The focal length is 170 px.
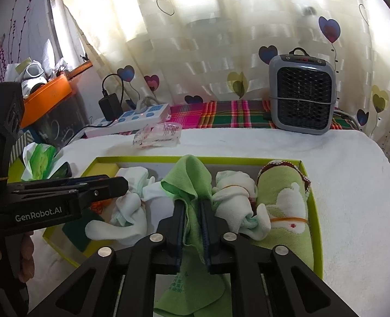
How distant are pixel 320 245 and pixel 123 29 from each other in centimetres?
52.8

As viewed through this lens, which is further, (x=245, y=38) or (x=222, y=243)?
(x=245, y=38)

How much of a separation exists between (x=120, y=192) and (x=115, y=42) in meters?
0.380

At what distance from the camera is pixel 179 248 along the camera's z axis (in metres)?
0.071

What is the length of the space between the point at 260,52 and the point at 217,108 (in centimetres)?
17.0

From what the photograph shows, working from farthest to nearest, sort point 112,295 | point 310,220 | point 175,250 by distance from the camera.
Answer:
point 310,220 > point 175,250 > point 112,295

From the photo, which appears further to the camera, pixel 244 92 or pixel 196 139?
pixel 244 92

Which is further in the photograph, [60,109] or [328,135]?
[60,109]

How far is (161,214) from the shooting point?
0.157 meters

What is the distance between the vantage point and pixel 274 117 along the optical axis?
259 millimetres

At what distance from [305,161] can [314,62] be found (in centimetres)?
15.3

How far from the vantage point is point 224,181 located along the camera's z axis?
0.135 m

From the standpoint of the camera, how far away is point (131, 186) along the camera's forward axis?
0.164 meters

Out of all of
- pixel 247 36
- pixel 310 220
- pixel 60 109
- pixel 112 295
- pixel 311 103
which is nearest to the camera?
pixel 112 295

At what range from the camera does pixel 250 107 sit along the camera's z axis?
35.6 centimetres

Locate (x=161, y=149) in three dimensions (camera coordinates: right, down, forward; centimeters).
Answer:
(-5.0, -1.3, 25.3)

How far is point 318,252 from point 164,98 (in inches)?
18.03

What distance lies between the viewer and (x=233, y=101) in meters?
0.389

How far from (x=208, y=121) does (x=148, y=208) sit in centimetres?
23.5

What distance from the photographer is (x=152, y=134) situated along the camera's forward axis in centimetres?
29.6

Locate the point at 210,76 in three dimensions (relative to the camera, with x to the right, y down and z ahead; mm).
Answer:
(38, -195, 363)

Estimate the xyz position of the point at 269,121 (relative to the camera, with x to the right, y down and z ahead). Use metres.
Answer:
(0.145, -0.072, 0.301)

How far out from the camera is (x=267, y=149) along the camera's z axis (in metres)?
0.230
